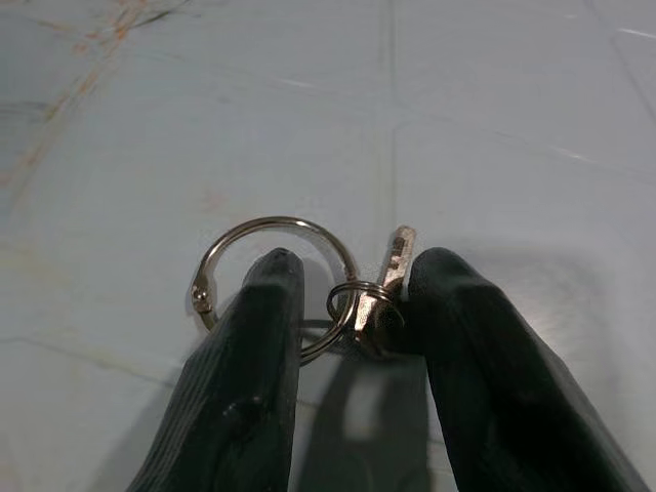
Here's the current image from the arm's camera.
(1) Quick one: depth of the small key, in cm? Not visible? Then just say 'missing'.
Solution: 11.6
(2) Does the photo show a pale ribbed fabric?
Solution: Nope.
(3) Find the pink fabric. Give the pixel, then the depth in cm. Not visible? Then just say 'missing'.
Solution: missing
(4) how much deeper in the frame is the spot at (383, 47) than the spot at (597, 353)
Measure in cm.
Solution: 7.2
